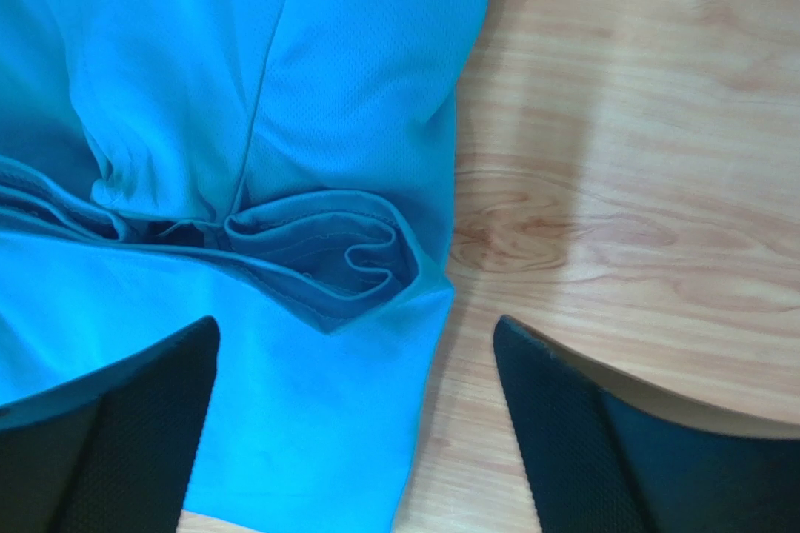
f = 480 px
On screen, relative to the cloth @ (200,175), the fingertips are lower.
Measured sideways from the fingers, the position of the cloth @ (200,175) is 6.0 centimeters to the left.
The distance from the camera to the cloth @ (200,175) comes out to 17.9 centimeters.
